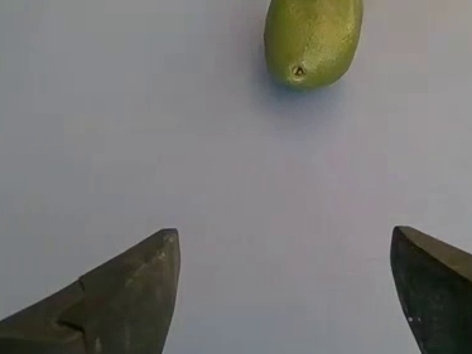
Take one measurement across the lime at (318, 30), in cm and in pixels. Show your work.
Actual size ≈ 4.9 cm
Endpoints: (265, 20), (359, 38)
Size in pixels = √((359 - 265)² + (38 - 20)²) = 96 px
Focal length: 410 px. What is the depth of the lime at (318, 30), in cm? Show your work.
Distance from the camera = focal length · actual size / size in pixels = 410 · 4.9 / 96 = 20.9 cm
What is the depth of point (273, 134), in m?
0.22
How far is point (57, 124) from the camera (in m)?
0.22
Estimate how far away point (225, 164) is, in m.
0.21
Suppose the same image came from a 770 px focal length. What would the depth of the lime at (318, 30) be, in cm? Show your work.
Distance from the camera = focal length · actual size / size in pixels = 770 · 4.9 / 96 = 39.3 cm
